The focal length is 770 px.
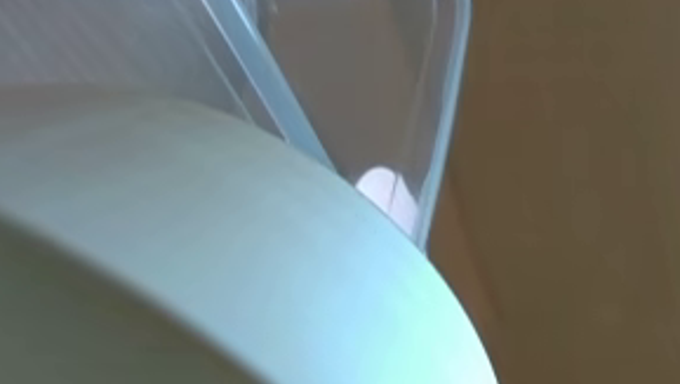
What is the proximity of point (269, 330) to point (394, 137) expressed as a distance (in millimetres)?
273

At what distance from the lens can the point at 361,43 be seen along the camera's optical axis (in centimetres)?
37.6

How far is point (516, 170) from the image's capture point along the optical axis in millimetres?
663

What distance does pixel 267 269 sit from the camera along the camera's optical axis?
7.0 cm

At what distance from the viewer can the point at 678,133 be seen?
0.58 meters

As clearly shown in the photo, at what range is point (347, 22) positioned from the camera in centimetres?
38.7

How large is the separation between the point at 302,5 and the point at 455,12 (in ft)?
0.27

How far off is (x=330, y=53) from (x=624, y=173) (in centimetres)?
34.6

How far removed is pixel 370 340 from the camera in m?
0.07

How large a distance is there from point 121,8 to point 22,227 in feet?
0.86

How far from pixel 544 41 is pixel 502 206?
0.605 feet

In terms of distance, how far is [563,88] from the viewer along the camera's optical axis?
58.4cm

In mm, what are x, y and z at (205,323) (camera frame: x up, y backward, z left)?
(-10, -60, 10)

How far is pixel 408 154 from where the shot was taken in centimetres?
32.3

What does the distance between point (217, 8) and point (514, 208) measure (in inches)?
21.27

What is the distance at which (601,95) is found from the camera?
1.898 feet

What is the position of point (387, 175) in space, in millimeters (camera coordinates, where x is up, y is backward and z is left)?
(7, -319, -20)

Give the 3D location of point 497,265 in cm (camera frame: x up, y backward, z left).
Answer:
(-7.3, -76.2, -15.9)
